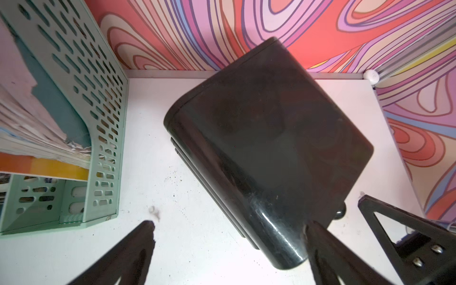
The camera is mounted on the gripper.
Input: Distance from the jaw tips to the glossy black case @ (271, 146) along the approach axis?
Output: Looks like 3.4 in.
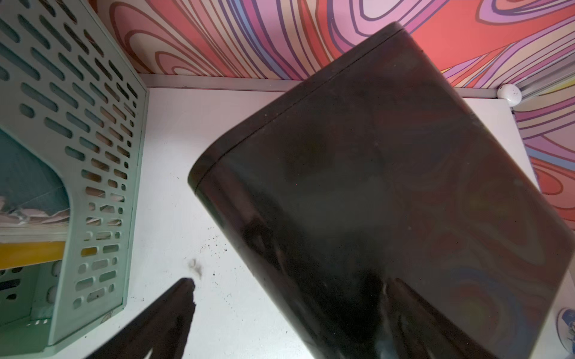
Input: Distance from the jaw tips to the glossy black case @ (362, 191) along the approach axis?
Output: Looks like 1.3 in.
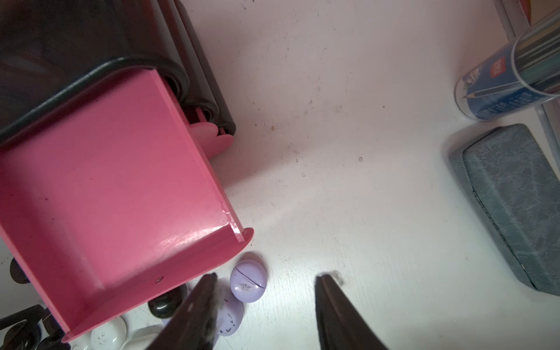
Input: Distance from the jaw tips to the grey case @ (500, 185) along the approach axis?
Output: Looks like 5.1 in.
